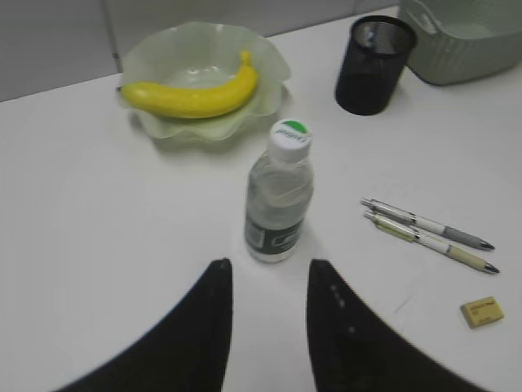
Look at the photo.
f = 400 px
The z-distance from the camera to the spot at pixel x=196, y=370 is 67 millimeters.
The distance between the lens and the spot at pixel x=38, y=167 is 480 millimeters.
The spot at pixel x=237, y=380 lies at roughly 352 millimeters from the camera.
The actual distance between the spot at pixel x=99, y=206 and the spot at pixel x=267, y=262 is close to 197 millimeters.
The spot at pixel x=6, y=104 has a depth from the camera of 538 millimeters.
The spot at pixel x=450, y=184 lies at roughly 483 millimeters from the camera.
